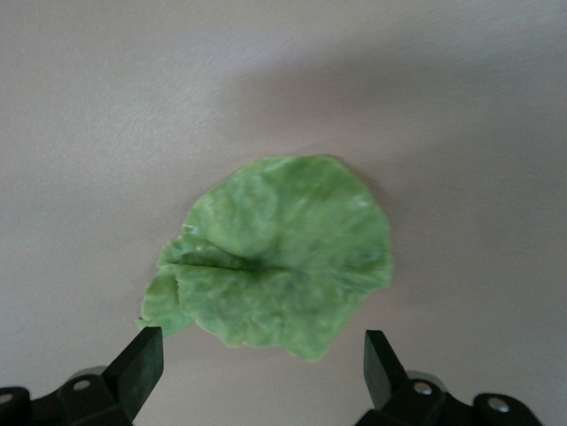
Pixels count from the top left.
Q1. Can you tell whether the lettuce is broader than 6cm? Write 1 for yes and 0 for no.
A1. 1

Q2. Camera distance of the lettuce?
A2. Around 18.4cm.

